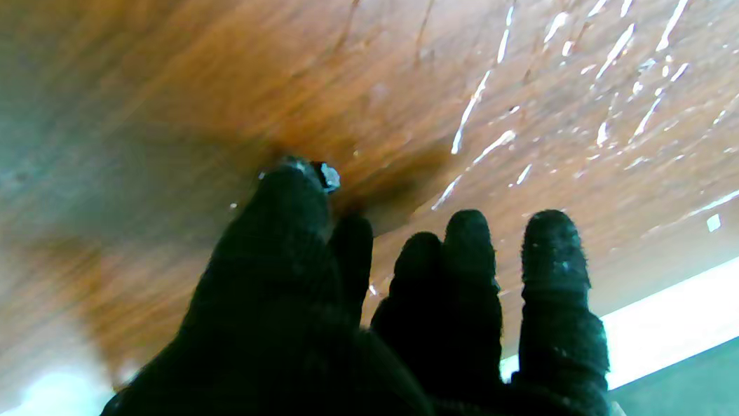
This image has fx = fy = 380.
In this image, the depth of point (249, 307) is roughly 6.8 centimetres.
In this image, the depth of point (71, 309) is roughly 15.0 centimetres.
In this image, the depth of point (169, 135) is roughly 10.5 centimetres.
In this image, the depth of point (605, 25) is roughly 12.4 centimetres.
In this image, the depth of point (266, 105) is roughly 10.8 centimetres.
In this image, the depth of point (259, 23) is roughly 9.1 centimetres.
